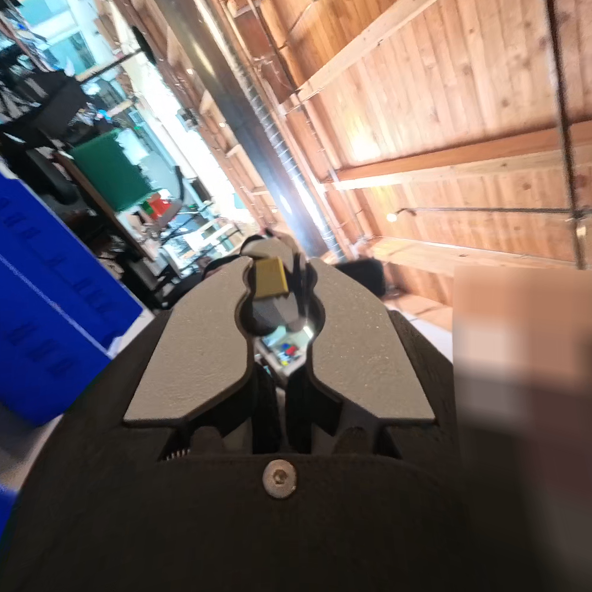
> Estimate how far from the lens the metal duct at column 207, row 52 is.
around 3.59 meters
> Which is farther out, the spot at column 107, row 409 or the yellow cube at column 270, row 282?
the yellow cube at column 270, row 282
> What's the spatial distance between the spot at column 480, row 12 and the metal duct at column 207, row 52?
around 3.25 meters
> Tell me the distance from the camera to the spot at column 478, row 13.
around 1.94 meters
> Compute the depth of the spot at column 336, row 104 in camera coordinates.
around 3.55 meters
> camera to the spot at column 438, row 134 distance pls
around 2.78 meters
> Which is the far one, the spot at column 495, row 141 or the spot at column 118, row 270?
the spot at column 118, row 270
